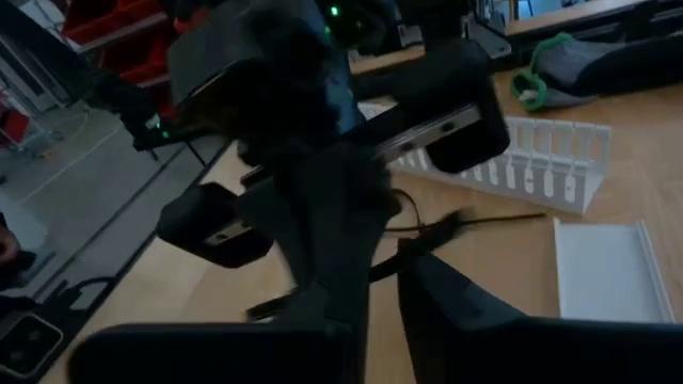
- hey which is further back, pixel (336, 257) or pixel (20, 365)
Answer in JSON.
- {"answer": "pixel (20, 365)"}
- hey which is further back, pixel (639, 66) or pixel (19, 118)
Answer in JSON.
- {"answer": "pixel (19, 118)"}
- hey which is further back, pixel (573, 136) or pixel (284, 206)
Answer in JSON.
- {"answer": "pixel (573, 136)"}
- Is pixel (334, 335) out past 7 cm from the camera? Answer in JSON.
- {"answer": false}
